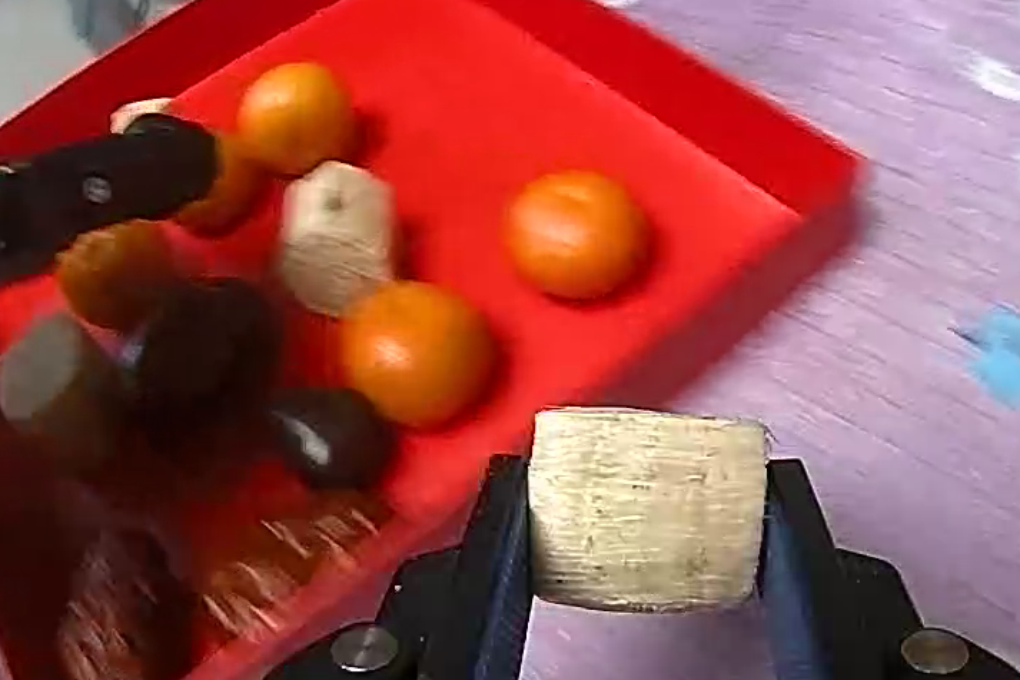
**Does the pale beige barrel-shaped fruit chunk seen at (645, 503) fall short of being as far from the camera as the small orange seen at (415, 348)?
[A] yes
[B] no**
[A] yes

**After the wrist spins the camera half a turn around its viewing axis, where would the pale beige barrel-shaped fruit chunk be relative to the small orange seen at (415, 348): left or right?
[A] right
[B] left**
[B] left

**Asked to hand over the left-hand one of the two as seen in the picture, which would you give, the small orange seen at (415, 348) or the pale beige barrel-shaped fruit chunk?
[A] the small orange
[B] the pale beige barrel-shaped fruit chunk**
[A] the small orange

